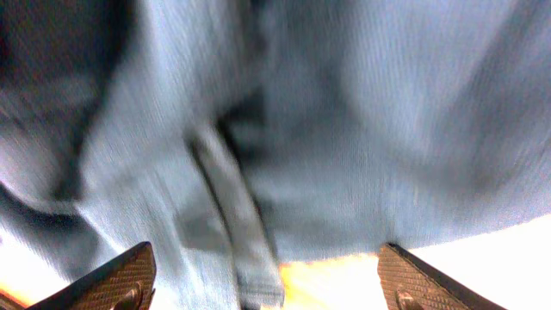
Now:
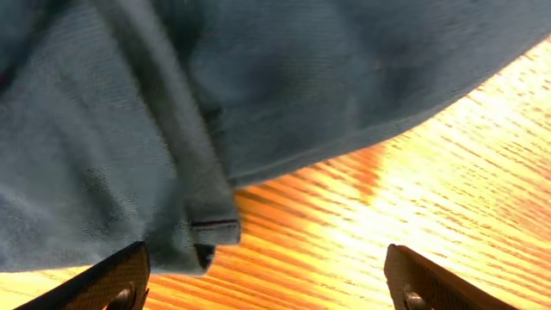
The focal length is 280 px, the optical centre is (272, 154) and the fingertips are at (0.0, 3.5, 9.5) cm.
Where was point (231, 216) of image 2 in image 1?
[277, 290]
